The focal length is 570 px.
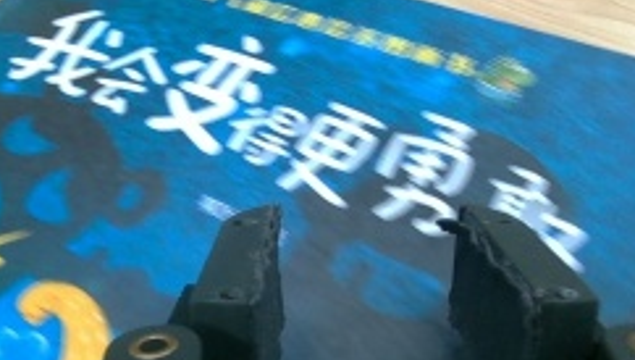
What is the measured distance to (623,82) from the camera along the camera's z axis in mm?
150

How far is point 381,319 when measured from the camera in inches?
4.64

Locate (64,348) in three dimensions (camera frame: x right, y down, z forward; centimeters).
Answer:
(-5.4, 3.6, 12.0)

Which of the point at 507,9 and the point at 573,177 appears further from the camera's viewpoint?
the point at 507,9

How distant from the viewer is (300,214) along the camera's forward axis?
0.442 ft

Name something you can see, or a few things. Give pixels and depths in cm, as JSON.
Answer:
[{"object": "blue cover", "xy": [331, 166], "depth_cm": 14.2}]

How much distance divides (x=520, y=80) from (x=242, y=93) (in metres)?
0.075

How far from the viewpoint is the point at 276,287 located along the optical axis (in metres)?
0.085

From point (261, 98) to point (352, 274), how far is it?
0.059 meters

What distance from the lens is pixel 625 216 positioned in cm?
12.7

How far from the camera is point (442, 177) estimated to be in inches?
5.41

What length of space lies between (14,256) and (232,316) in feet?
0.295

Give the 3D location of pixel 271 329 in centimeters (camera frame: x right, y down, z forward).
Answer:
(-0.7, 2.2, 8.1)

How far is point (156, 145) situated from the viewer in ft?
0.496

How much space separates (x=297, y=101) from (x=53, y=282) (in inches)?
2.98

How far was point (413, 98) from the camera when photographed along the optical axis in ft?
0.501

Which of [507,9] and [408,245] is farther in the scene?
[507,9]

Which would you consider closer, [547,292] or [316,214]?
[547,292]
